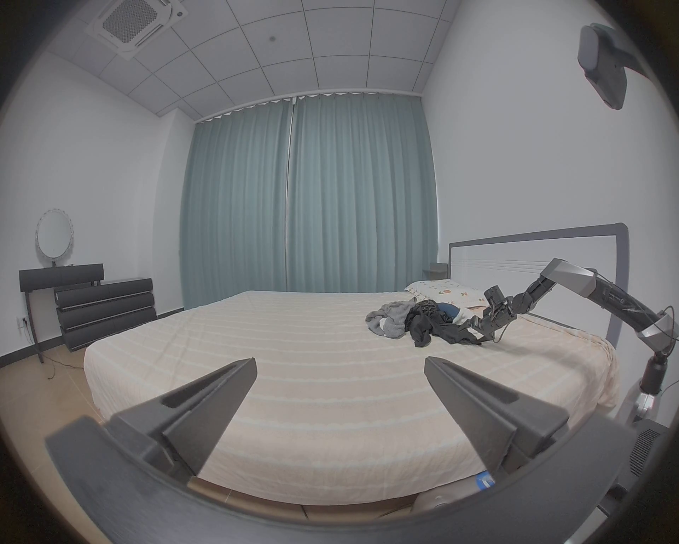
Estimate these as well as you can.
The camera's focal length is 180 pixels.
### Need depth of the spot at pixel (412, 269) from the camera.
Looks like 1.96 m.

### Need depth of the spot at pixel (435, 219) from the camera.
Looks like 1.88 m.

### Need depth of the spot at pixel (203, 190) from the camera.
Looks like 1.97 m.

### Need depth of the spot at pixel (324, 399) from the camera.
Looks like 0.36 m.

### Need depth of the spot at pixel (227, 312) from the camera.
Looks like 0.97 m.

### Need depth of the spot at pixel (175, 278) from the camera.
Looks like 1.99 m.

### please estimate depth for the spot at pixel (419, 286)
I'd estimate 1.42 m.

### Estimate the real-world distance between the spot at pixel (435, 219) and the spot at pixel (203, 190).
Somewhere around 2.94 m.

